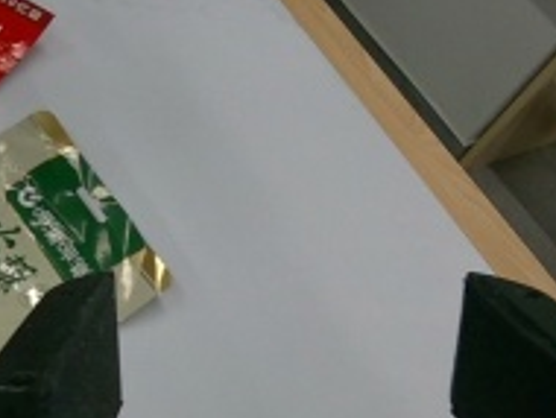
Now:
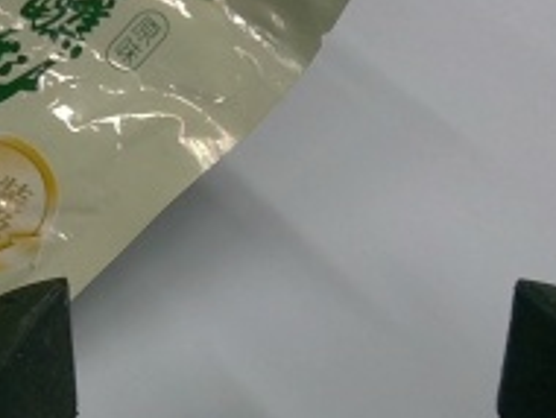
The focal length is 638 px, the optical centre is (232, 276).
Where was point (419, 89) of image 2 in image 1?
[233, 294]
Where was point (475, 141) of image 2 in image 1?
[254, 335]
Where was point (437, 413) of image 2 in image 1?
out of view
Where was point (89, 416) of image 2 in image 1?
out of view
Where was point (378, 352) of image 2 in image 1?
out of view
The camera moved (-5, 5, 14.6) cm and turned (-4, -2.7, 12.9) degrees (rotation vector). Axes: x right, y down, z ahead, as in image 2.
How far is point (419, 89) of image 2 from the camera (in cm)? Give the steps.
Match in image 1: (233, 294)
Lens distortion: small
Corrected for the turn = (233, 294) rotated by (4, 2.7, -12.9) degrees = (262, 246)
Disparity in x = 262 − 419 = -157 px
Pixels from centre = 262 − 232 = 30 px
Depth = (focal length × move right − pixels from centre × move ahead) / disparity = (638 × (-5) − 30 × 14.6) / (-157) = (-3190 − 438) / (-157) = -3628 / (-157) = 23.1 cm
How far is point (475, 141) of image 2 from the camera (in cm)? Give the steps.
Match in image 1: (254, 335)
Lens distortion: small
Corrected for the turn = (254, 335) rotated by (4, 2.7, -12.9) degrees = (291, 281)
Disparity in x = 291 − 475 = -184 px
Pixels from centre = 291 − 232 = 59 px
Depth = (focal length × move right − pixels from centre × move ahead) / disparity = (638 × (-5) − 59 × 14.6) / (-184) = (-3190 − 861.4) / (-184) = -4051.4 / (-184) = 22.0 cm
